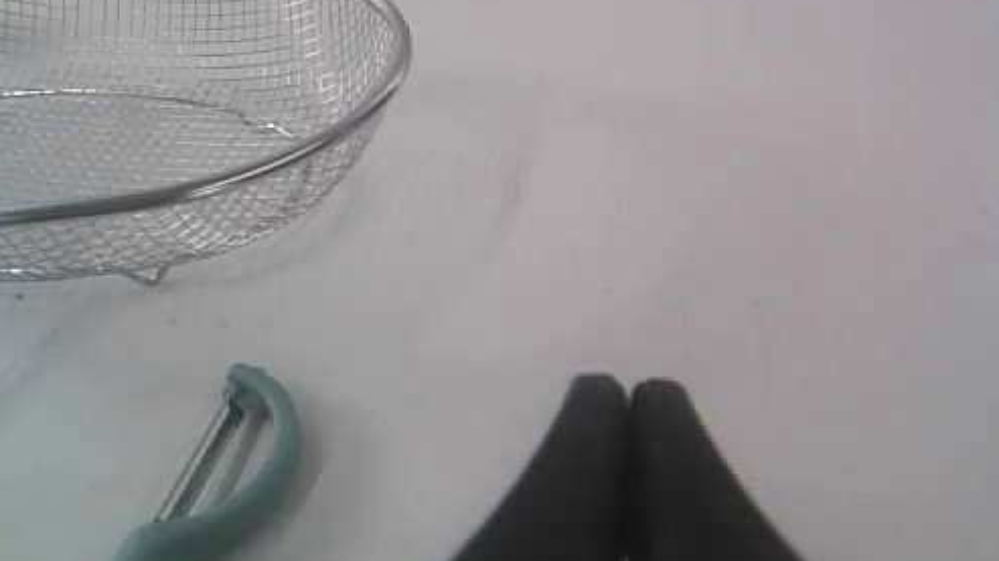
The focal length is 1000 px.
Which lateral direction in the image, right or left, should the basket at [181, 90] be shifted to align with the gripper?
right
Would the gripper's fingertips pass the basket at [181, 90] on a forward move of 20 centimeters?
nope
